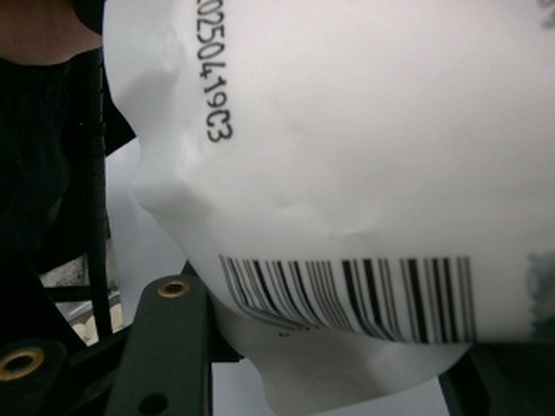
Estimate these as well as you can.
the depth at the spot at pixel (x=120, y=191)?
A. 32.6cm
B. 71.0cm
A

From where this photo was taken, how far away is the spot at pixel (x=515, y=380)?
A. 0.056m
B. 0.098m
A

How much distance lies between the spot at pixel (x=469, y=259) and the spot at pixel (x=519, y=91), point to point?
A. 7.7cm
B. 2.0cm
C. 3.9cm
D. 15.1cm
B

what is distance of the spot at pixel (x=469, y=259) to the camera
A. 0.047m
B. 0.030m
A

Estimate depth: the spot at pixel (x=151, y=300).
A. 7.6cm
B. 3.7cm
A

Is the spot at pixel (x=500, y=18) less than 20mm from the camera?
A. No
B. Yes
A

